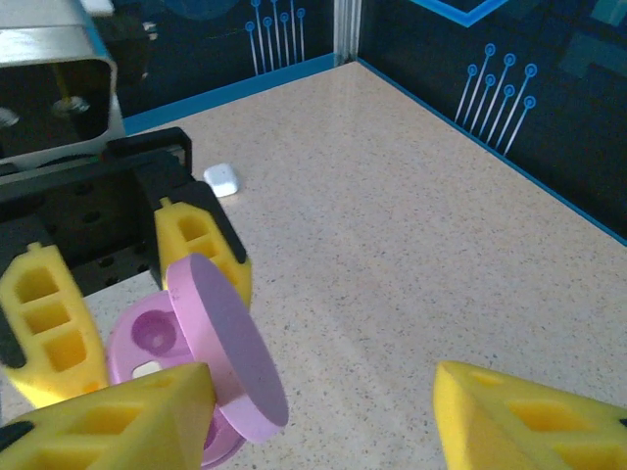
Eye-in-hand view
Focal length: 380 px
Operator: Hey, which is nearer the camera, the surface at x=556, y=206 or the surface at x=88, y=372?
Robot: the surface at x=88, y=372
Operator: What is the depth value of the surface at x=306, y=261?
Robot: approx. 48 centimeters
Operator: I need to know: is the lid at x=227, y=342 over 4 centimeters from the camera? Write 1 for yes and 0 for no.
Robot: 1
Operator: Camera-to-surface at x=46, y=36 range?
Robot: approx. 9 centimeters
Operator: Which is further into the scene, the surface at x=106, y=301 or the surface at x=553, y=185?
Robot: the surface at x=553, y=185
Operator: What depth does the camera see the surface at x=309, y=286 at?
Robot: approx. 46 centimeters
